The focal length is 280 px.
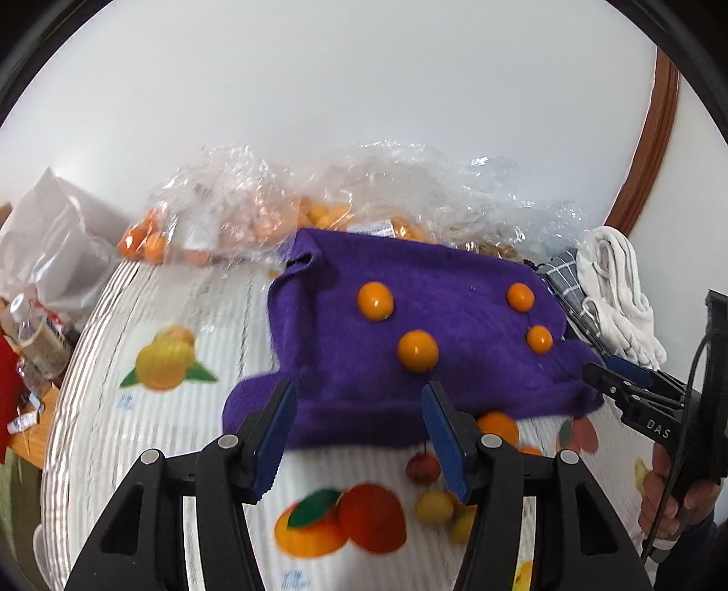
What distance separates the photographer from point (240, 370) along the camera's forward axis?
19.8cm

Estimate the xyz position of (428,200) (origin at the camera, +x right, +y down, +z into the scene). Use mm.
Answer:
(90, -153, 343)

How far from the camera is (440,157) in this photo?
323mm

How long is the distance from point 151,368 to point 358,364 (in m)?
0.17

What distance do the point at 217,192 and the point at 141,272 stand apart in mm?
125

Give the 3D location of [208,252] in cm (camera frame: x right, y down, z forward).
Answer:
(-15.7, -6.5, 25.2)

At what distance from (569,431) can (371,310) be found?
0.24 meters

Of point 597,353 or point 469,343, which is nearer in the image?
point 469,343

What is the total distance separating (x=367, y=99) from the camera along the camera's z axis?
0.29 m

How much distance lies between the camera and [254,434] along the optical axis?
77mm

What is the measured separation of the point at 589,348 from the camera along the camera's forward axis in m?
0.25

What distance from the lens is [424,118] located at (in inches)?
12.30

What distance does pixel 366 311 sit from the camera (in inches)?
9.79

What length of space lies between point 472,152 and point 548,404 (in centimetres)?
36.6

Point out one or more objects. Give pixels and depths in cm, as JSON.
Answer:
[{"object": "purple towel", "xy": [334, 341], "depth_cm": 23.3}]

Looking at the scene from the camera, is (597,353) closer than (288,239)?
No

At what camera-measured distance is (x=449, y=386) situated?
224 millimetres

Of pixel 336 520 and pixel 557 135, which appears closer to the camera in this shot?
pixel 336 520
